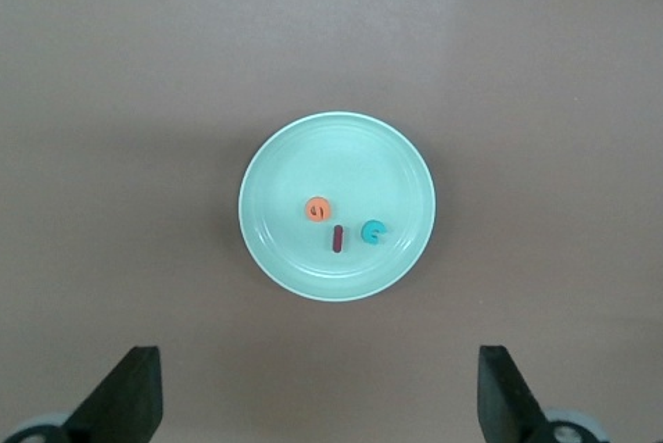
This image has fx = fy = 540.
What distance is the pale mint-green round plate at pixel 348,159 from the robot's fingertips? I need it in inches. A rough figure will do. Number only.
16
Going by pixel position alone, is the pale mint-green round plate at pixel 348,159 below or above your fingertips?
above
